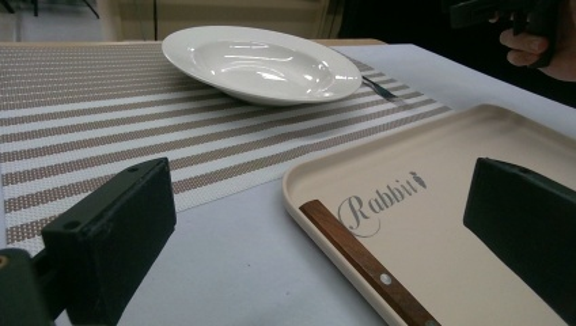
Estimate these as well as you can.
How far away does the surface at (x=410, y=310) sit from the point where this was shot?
About 13.7 cm

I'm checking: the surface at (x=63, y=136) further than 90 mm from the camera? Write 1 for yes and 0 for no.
1

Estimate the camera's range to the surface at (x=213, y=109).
About 27.8 cm

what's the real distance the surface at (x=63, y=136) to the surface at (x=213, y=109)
About 11.9 cm

